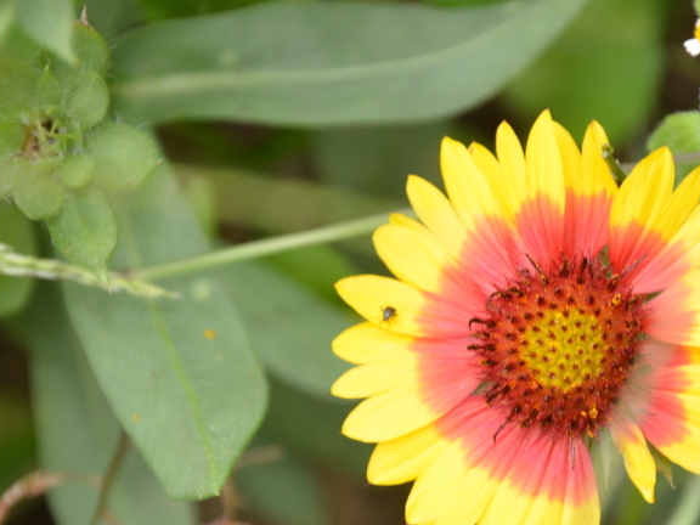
What's the camera's distance to the yellow petal at (389,416)? Answer: around 16.0 centimetres
Depth reading at the surface at (140,413)? Answer: around 16.4 centimetres
Does the surface at (630,75) or the flower head at (548,344) sit farther from the camera? Answer: the surface at (630,75)
Depth of the flower disc florets at (559,346) from the viewer? Answer: around 16.3 centimetres
Is the surface at (416,85) nearer to the camera than the surface at (63,154), or the other way round? Answer: the surface at (63,154)
